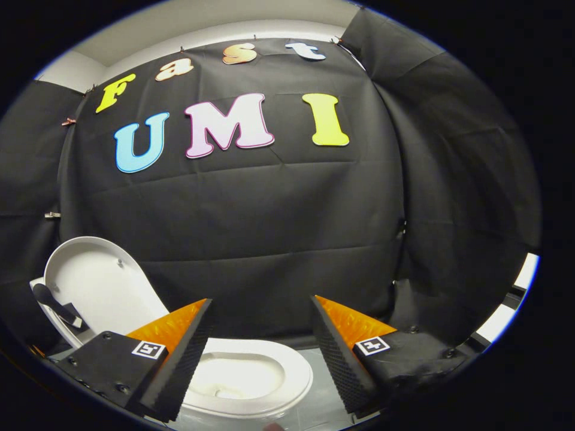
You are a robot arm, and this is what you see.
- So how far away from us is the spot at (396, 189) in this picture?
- 0.799 m
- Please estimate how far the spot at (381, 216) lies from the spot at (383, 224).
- 0.040 m
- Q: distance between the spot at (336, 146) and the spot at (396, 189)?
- 0.352 m
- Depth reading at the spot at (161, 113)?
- 0.659 m
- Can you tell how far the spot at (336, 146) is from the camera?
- 0.764 m
